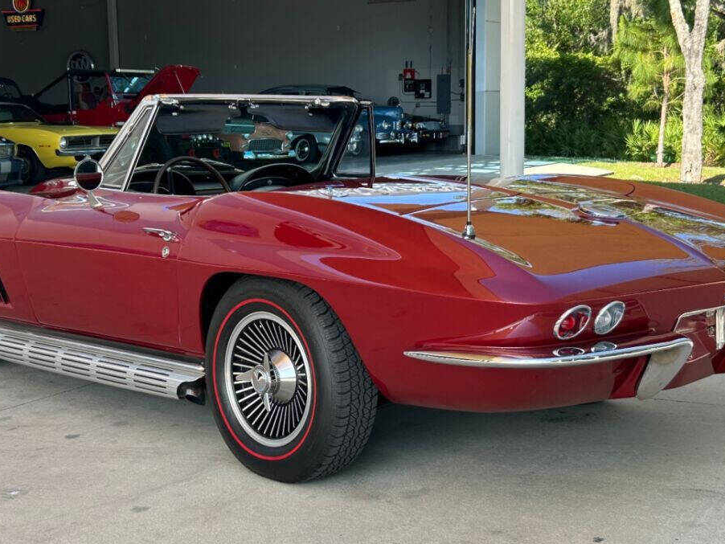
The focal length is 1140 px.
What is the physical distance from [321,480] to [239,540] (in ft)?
1.80

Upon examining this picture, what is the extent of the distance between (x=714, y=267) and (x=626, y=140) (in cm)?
2234

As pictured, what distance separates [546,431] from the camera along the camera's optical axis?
174 inches

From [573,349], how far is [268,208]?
46.9 inches

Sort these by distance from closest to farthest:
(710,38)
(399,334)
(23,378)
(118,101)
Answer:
(399,334) < (23,378) < (118,101) < (710,38)

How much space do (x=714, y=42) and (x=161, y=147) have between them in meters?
23.6

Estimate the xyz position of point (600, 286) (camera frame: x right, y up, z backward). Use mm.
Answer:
(706, -44, -3412)

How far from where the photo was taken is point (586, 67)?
27135mm

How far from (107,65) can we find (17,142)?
17.5 m

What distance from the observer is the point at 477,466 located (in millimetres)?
4030

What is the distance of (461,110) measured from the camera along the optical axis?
91.2 feet

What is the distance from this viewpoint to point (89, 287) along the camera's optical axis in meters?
4.44

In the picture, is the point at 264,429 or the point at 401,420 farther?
the point at 401,420

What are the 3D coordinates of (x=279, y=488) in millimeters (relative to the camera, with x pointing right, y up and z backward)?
(-281, -730, -3826)

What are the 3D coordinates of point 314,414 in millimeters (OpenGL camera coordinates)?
(-155, -462, -3686)

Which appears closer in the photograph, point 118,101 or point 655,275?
point 655,275

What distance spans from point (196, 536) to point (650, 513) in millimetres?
1403

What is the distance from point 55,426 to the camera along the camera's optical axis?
4563mm

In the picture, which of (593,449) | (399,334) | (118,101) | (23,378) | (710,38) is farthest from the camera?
(710,38)

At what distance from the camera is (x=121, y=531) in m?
3.43

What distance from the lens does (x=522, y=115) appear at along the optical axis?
1045cm

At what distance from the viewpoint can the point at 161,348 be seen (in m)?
4.33

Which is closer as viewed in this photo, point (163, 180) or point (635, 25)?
point (163, 180)
